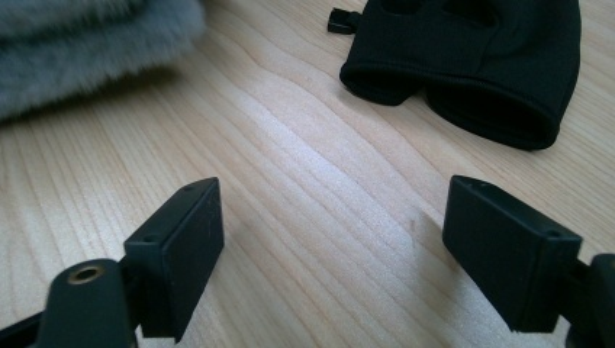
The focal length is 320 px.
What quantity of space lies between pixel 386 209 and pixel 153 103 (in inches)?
4.12

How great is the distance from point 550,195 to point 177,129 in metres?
0.143

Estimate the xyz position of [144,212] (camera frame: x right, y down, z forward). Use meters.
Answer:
(-0.056, 0.013, 0.109)

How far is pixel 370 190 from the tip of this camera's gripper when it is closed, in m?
0.014

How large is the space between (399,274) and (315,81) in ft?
0.286

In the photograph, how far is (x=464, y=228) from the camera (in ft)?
0.268

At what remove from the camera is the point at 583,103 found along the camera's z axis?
0.444ft

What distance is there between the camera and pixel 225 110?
0.131 metres

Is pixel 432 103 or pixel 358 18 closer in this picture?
pixel 432 103

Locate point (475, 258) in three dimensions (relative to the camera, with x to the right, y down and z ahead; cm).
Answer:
(4.2, 2.1, 7.8)

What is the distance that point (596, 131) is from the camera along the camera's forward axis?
0.128m

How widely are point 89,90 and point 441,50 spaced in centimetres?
15.1

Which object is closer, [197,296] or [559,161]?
[197,296]

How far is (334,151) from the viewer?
122 mm

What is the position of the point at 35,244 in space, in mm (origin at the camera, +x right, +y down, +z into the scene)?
(-89, 23, 103)

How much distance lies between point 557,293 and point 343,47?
12.8cm

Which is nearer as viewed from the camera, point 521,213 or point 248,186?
point 521,213

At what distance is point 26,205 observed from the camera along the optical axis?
0.360ft

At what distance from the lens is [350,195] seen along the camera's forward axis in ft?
0.370

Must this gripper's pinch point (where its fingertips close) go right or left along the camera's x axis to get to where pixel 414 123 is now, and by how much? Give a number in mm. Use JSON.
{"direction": "right", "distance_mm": 35}

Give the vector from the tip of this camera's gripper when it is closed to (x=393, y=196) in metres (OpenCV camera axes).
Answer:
(0.022, 0.002, 0.000)

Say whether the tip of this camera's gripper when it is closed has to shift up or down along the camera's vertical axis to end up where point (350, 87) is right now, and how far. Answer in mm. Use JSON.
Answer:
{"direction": "up", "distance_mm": 43}

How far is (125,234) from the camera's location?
0.344 ft

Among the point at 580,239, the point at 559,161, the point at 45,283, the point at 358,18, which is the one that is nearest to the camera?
the point at 580,239

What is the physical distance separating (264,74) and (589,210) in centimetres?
13.6

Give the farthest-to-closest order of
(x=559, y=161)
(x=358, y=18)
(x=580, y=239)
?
(x=358, y=18) > (x=559, y=161) > (x=580, y=239)

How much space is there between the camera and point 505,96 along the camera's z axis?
10.8 centimetres
